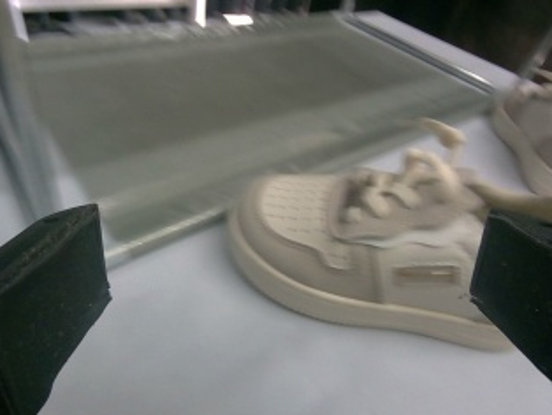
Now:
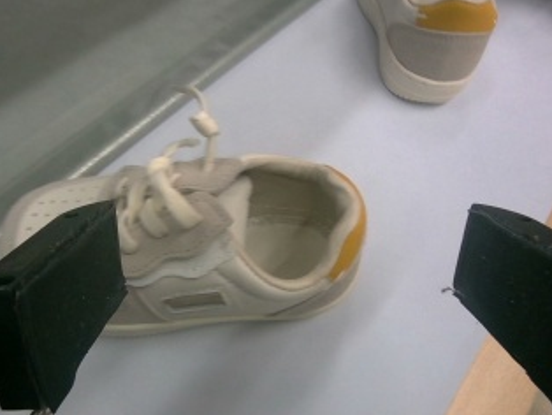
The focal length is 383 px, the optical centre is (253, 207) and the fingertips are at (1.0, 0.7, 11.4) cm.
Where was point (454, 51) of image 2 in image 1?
out of view
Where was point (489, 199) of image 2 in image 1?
out of view
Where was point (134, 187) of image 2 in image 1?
[381, 175]
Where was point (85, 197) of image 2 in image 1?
[316, 189]
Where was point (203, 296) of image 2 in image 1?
[437, 270]
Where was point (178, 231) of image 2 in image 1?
[432, 203]
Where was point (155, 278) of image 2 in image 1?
[397, 242]
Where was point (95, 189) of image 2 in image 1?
[323, 185]
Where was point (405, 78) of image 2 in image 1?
out of view
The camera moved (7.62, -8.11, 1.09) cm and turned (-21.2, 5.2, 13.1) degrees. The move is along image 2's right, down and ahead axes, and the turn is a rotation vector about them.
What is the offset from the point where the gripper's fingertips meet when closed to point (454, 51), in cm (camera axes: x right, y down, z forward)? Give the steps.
In image 1: out of view, so can't triangulate
Estimated depth ≈ 22.8 cm
Right of the camera ≈ 12.1 cm
Down from the camera ≈ -9.4 cm
Offset = (right, down, depth) − fingertips = (12.1, -9.4, 22.8) − (1.0, 0.7, 11.4) = (11.1, -10.1, 11.4) cm
Would closing now pinch that exact spot? no
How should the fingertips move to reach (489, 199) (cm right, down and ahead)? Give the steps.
In image 1: out of view, so can't triangulate
Estimated depth ≈ 23.1 cm
Right of the camera ≈ 14.4 cm
Down from the camera ≈ -0.5 cm
Offset = (right, down, depth) − fingertips = (14.4, -0.5, 23.1) − (1.0, 0.7, 11.4) = (13.4, -1.2, 11.7) cm
Would closing now pinch that exact spot? no
